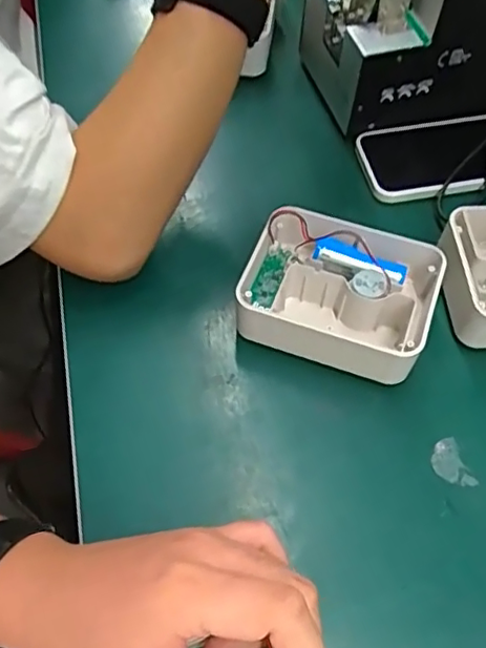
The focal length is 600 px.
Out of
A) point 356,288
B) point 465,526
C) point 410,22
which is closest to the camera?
point 465,526

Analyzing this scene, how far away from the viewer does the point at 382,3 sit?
19.53 inches

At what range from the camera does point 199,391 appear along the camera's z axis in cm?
41.0

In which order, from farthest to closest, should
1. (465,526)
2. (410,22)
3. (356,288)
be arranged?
1. (410,22)
2. (356,288)
3. (465,526)

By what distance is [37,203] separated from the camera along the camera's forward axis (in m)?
0.379

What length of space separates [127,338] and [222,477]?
129 mm

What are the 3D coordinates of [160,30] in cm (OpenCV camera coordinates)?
(-4.9, -17.0, 37.0)

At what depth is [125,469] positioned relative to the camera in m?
0.378

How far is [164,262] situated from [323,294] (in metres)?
0.132

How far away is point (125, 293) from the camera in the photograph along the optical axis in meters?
0.457

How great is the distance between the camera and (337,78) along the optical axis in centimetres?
53.0

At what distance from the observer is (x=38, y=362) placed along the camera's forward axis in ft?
2.158

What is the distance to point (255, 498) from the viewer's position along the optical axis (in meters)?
0.367

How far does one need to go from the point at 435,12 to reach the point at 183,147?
23.1 centimetres

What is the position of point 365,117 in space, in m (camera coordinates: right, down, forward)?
(0.102, -0.171, 0.526)

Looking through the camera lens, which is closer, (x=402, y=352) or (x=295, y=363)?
(x=402, y=352)

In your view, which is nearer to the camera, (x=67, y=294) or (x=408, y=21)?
(x=67, y=294)

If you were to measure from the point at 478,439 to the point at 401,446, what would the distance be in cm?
5.4

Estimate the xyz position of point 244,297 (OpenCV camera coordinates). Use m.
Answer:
(0.000, -0.016, 0.408)

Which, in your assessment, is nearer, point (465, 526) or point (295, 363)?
point (465, 526)

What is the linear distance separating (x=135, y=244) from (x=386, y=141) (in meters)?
0.262

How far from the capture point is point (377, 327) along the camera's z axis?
1.400ft

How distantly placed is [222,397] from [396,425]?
11.8 centimetres
